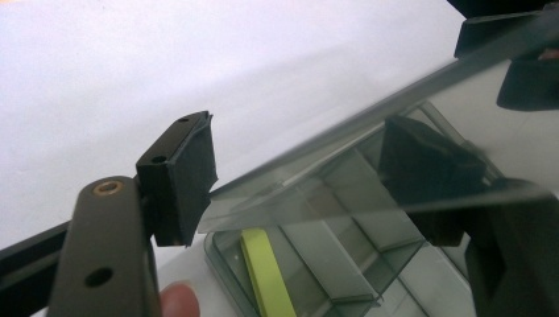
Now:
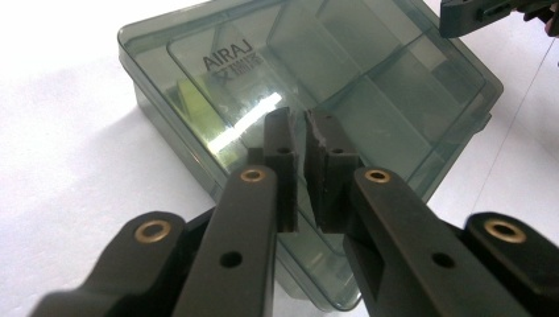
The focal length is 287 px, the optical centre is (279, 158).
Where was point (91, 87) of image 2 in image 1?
hidden
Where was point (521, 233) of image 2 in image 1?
on the gripper
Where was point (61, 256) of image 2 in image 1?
out of view
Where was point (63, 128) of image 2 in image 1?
hidden
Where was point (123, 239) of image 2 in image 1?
on the gripper
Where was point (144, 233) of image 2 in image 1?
on the gripper
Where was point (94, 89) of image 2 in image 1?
hidden
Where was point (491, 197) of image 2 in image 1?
out of view
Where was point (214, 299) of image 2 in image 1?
on the gripper
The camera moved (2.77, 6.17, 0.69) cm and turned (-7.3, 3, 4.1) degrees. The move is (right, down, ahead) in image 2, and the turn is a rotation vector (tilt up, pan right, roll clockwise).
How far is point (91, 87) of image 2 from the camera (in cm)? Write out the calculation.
Match in image 1: hidden, so can't triangulate
Depth by eye ≈ 14.3 cm
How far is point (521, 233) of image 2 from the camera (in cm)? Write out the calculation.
Match in image 1: it moves with the camera, so can't triangulate
Depth by eye ≈ 6.0 cm
